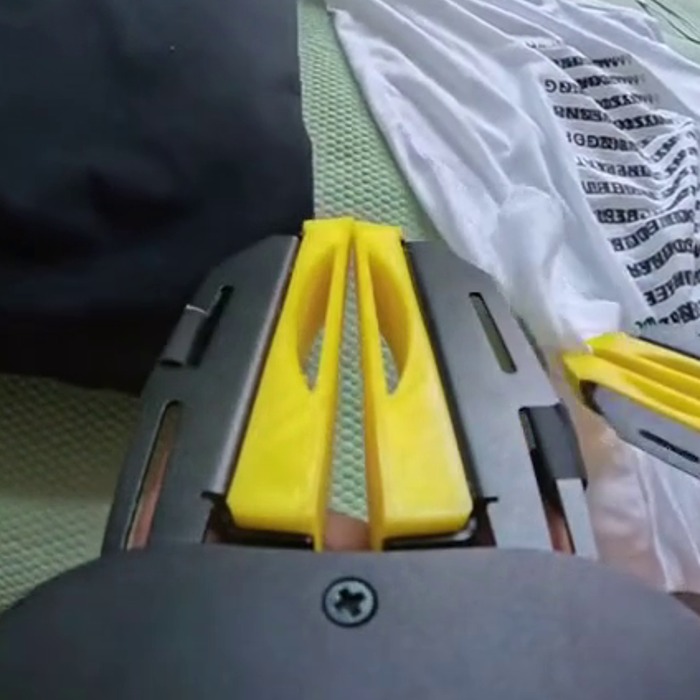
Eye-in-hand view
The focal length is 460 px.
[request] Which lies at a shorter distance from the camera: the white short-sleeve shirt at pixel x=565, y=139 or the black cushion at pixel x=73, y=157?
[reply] the black cushion
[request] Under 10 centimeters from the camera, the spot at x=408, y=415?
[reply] yes
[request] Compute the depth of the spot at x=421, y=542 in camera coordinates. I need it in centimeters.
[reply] 7.0 centimeters
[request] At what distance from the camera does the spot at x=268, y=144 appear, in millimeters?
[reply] 252 millimeters
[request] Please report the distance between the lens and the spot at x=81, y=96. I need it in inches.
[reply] 8.7 inches
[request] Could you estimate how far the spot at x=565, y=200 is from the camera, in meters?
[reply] 0.370 meters
